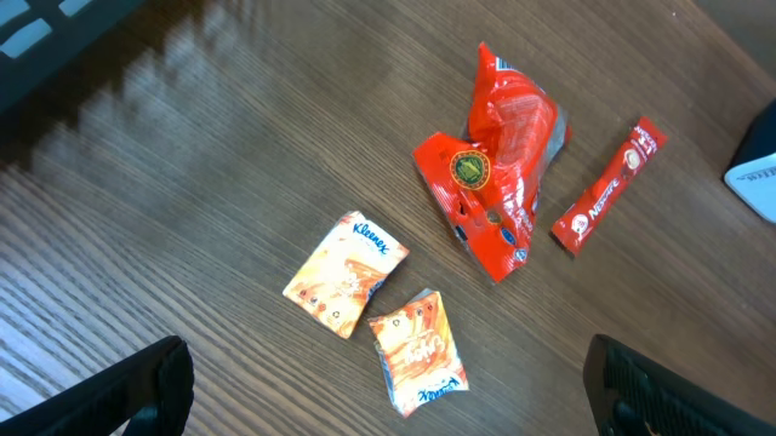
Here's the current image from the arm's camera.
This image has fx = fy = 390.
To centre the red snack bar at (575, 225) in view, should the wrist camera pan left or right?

Right.

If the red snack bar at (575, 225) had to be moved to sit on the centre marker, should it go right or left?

Left.

